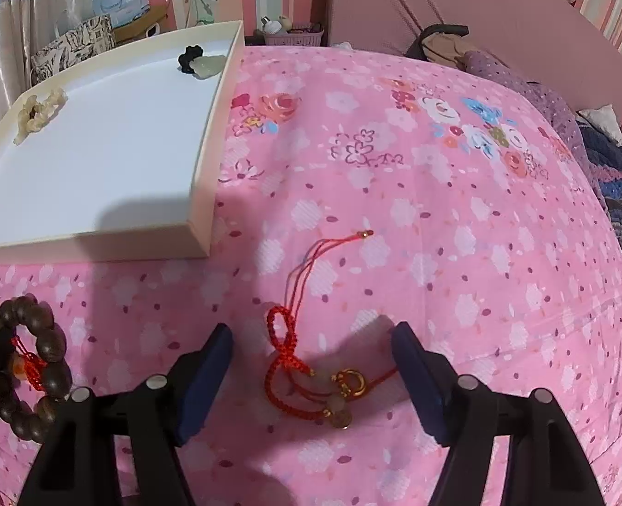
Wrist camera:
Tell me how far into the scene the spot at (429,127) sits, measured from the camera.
177 mm
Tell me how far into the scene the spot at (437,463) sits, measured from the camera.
95 mm
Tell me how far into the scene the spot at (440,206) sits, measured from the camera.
149 mm
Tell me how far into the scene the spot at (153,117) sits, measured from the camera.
183 mm
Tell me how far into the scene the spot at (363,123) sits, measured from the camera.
174 mm
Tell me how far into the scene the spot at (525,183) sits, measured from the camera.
170 mm
